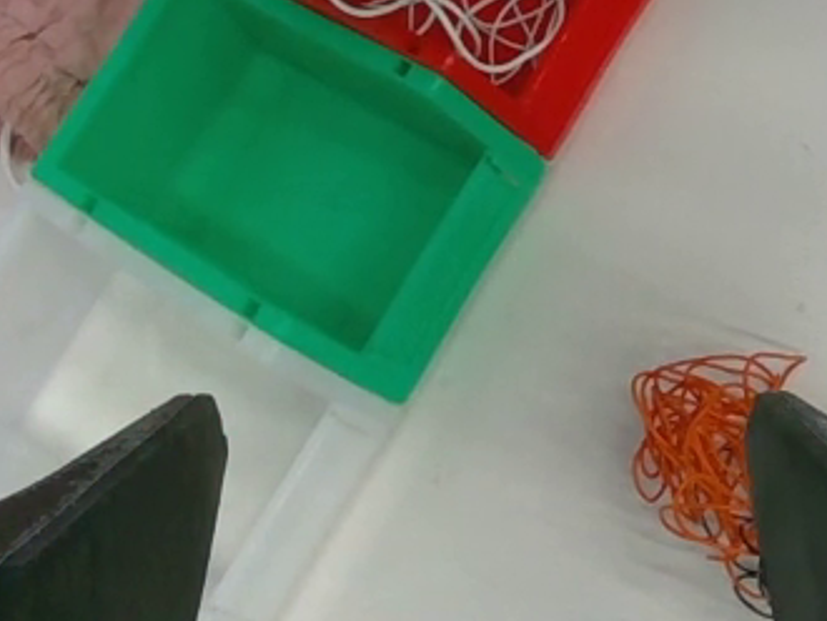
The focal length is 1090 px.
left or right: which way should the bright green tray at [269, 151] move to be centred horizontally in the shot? right
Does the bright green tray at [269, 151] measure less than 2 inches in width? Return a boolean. false
